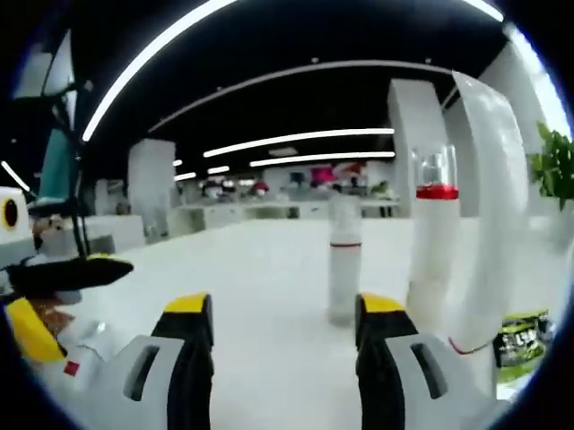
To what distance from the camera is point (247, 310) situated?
199mm

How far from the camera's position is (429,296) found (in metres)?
0.126

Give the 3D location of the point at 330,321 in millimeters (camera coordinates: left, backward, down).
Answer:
(-46, -169, 109)

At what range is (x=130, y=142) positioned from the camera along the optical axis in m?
3.402

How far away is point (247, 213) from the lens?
9.712ft

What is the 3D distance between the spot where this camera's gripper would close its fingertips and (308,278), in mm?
166

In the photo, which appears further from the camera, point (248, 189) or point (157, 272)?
point (248, 189)

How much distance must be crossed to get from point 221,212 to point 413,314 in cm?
296.7

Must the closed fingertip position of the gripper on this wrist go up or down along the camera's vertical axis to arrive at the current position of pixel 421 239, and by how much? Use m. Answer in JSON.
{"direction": "up", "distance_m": 0.033}

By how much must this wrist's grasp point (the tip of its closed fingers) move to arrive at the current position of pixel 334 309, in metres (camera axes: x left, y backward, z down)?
(-0.036, -0.034, 0.035)

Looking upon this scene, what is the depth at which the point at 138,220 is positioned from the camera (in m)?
1.533

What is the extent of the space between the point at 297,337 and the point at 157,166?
502.9 centimetres

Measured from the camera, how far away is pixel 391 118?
2.474 metres

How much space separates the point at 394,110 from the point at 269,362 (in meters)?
3.197

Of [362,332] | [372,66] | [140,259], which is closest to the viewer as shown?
[362,332]

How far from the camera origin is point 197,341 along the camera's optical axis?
0.198ft

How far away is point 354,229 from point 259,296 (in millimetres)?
155

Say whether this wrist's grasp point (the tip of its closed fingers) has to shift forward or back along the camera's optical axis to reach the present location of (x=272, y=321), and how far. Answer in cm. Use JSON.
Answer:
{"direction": "forward", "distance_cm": 5.1}

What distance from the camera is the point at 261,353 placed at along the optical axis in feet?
0.424

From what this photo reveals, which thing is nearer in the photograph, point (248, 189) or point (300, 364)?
point (300, 364)

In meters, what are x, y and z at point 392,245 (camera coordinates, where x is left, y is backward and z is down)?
(-0.266, -0.417, 0.075)

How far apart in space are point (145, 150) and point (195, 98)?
6.812 feet

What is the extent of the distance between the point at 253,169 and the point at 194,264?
4.569 m

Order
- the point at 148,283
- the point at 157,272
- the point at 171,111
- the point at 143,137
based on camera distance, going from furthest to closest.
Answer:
the point at 143,137, the point at 171,111, the point at 157,272, the point at 148,283

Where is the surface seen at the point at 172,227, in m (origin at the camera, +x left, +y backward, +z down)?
(2.266, -3.358, 0.246)

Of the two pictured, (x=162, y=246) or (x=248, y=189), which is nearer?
(x=162, y=246)

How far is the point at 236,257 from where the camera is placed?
40.4 centimetres
